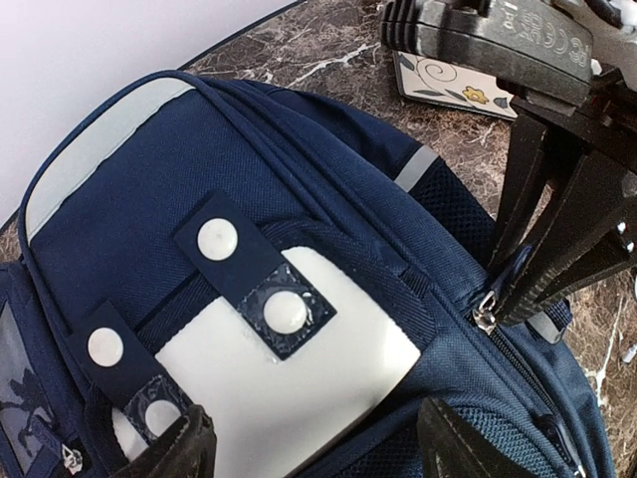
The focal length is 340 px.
(1) I want a half-size crop that excludes the zipper at (551, 425). Which half do I discard, left or right?
Solution: right
(2) Is the gripper's left side, from the camera's view, the side facing the zipper at (551, 425)?
Solution: no
